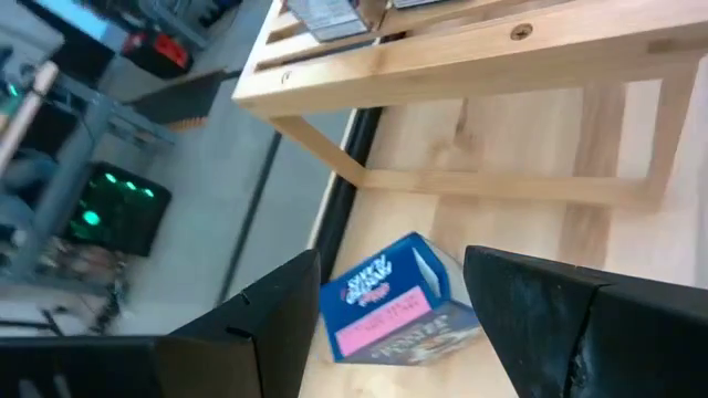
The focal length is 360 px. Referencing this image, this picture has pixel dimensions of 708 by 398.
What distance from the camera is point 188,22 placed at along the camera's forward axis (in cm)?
259.8

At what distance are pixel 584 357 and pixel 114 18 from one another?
3.071 meters

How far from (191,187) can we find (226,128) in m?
0.373

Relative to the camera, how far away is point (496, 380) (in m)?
0.228

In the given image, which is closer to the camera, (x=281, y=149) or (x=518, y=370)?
(x=518, y=370)

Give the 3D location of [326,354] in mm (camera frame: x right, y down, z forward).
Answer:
(-26, 129, 305)

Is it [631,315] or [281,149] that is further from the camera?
[281,149]

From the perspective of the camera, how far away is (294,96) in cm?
22.5

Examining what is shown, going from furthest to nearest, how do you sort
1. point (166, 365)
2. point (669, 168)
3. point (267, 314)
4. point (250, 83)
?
1. point (250, 83)
2. point (669, 168)
3. point (267, 314)
4. point (166, 365)

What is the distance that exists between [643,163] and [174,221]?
207.7cm

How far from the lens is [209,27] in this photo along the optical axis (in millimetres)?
2664

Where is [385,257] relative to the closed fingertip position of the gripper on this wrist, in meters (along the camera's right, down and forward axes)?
(0.005, 0.010, 0.080)

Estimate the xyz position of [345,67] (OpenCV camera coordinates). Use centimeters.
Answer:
(-0.6, -7.4, 19.5)

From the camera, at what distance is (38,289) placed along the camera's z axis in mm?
1714

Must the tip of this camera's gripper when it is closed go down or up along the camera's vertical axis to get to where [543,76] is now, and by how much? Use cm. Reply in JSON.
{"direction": "up", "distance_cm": 7.0}

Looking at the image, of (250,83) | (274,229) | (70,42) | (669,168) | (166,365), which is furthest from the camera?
(70,42)

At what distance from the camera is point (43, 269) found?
1.681 metres

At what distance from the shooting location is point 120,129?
220.9cm

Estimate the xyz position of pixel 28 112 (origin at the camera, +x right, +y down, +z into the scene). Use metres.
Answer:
(-1.540, -0.425, 1.657)

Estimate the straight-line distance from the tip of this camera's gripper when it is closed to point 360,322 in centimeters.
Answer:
8.7

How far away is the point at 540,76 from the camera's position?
144 mm

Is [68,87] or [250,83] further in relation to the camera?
[68,87]

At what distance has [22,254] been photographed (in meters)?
1.561

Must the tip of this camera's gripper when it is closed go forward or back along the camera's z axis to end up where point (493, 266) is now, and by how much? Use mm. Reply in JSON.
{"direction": "back", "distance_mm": 24}

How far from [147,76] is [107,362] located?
3428mm

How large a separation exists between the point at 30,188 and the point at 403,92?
2.144 meters

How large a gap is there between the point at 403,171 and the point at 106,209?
194.8 centimetres
